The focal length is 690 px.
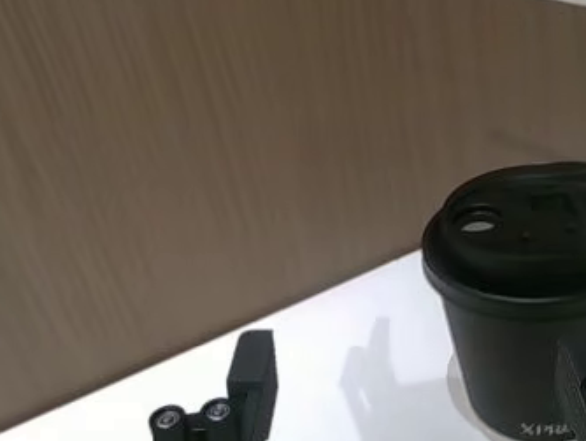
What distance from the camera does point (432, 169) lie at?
0.423m

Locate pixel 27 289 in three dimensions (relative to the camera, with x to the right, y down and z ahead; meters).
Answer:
(-0.127, 0.033, 0.357)

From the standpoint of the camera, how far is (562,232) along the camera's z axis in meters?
0.231

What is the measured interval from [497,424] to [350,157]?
0.173 meters

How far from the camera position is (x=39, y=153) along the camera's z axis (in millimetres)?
333

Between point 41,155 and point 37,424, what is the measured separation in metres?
0.145

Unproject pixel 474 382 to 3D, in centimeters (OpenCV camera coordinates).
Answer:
(7.7, 6.8, 28.6)

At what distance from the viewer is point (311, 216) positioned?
0.402 m

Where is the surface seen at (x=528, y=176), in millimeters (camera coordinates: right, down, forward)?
(94, -18, 266)

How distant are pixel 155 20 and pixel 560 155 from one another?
0.286 metres

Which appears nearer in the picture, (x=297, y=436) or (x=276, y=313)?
(x=297, y=436)

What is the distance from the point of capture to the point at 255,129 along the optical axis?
36.8 cm

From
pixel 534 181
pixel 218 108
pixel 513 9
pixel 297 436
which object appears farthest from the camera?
pixel 513 9

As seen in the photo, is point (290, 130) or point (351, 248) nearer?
point (290, 130)

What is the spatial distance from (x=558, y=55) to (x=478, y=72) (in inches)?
2.52

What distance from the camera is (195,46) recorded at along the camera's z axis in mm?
338

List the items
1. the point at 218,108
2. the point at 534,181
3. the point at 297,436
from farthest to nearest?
the point at 218,108 > the point at 297,436 > the point at 534,181

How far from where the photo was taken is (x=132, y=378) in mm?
397

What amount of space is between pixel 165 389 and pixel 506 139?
0.255m

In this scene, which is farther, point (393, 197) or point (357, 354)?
point (393, 197)

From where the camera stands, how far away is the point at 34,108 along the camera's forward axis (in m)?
0.324

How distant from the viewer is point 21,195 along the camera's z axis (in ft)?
1.109

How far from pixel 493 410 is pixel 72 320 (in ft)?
0.711
